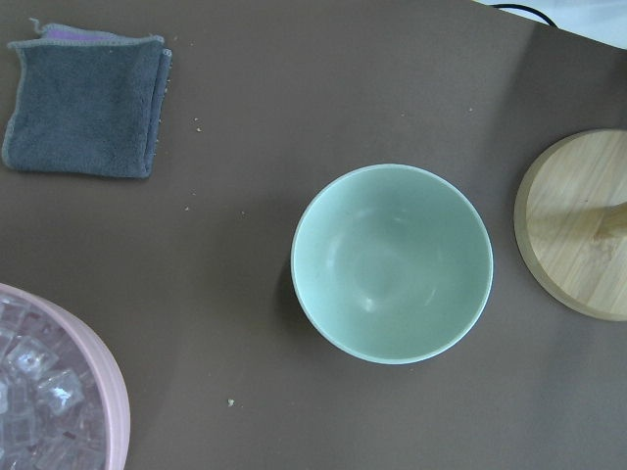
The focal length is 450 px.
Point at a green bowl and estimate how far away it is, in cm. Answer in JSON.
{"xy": [393, 250], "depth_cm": 35.2}
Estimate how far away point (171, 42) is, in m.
0.40
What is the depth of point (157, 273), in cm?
36.5
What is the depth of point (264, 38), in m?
0.39
